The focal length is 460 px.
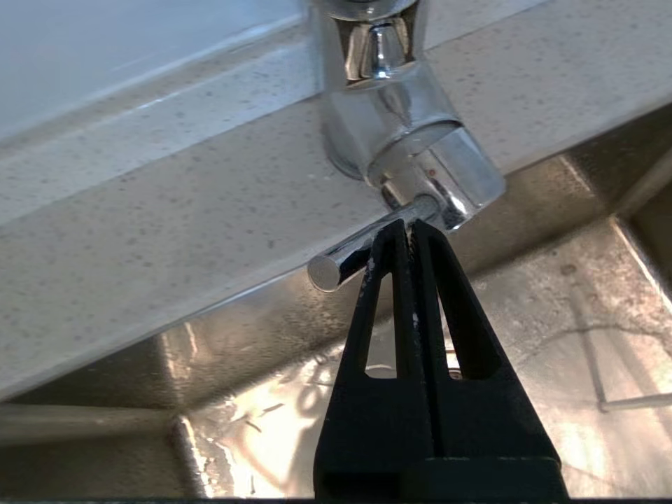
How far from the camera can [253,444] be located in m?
0.432

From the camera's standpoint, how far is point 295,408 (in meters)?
0.439

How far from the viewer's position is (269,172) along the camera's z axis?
0.296 meters

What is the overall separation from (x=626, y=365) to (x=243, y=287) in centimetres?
37.2

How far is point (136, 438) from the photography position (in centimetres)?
38.9

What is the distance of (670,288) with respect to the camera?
42.9 cm

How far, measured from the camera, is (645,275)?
440 millimetres

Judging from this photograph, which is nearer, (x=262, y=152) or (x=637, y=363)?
(x=262, y=152)

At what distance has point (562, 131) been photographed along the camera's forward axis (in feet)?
0.898

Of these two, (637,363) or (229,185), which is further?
(637,363)

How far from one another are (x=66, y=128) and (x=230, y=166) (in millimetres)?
103

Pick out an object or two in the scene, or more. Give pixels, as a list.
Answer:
- thin side lever (369, 245)

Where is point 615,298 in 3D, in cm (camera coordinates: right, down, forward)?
(28.1, 4.7, 43.3)

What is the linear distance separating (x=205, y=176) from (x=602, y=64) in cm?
26.9

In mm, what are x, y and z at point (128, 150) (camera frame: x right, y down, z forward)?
(-134, -66, 304)

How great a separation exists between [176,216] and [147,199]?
0.024 metres

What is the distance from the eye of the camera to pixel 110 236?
11.53 inches
